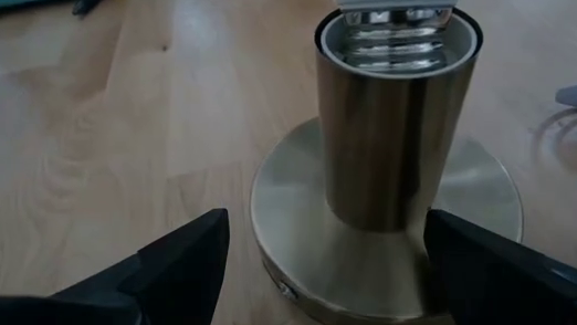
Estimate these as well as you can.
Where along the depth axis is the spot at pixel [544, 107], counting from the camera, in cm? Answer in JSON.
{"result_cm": 18}
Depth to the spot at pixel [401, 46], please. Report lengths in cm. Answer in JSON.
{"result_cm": 8}
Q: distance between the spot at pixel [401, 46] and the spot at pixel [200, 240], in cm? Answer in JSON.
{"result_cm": 7}
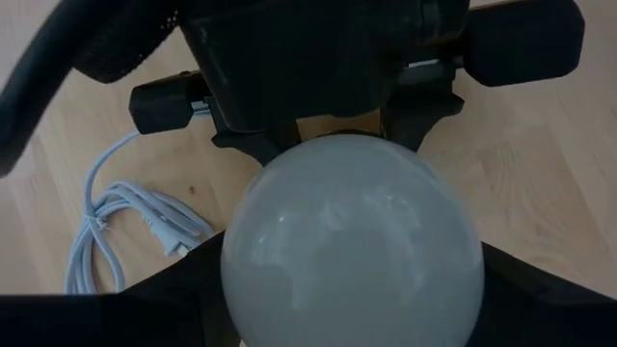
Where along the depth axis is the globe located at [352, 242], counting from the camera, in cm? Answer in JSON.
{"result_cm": 6}
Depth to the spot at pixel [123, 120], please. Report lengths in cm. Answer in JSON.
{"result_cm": 25}
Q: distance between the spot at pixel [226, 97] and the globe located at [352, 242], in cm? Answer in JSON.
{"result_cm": 5}
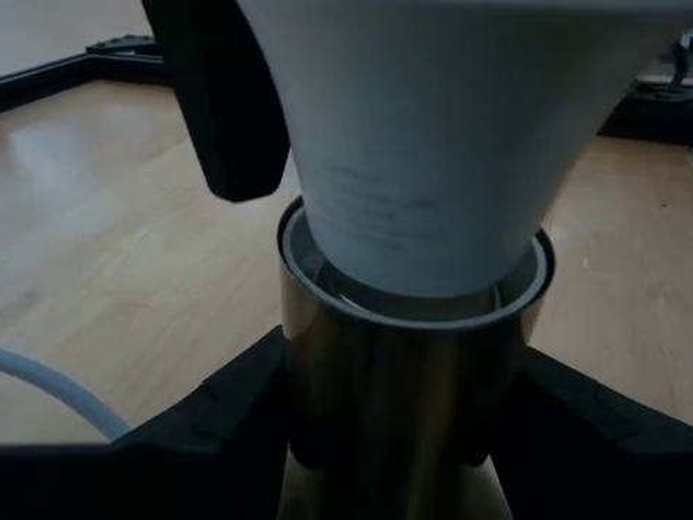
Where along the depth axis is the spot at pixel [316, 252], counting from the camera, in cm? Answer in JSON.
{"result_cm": 7}
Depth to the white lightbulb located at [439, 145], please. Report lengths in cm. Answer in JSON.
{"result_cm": 5}
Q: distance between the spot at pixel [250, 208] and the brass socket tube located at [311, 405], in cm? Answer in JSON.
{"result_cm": 16}
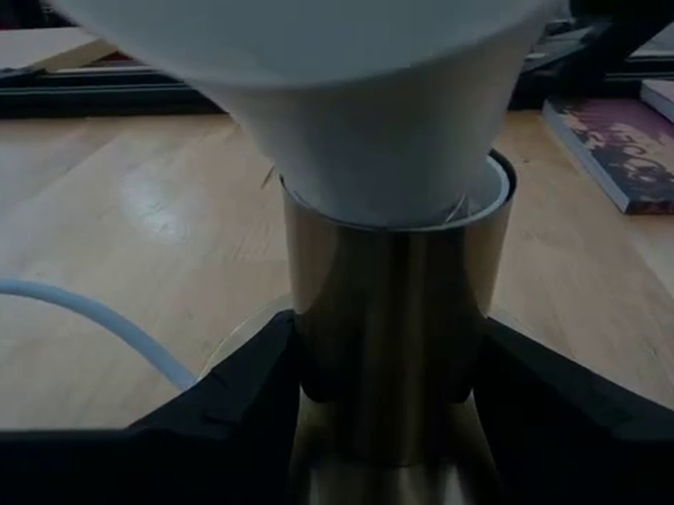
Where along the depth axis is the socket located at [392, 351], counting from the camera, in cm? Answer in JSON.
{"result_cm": 8}
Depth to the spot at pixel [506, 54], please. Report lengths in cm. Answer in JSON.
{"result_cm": 5}
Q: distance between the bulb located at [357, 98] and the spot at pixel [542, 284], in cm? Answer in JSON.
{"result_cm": 15}
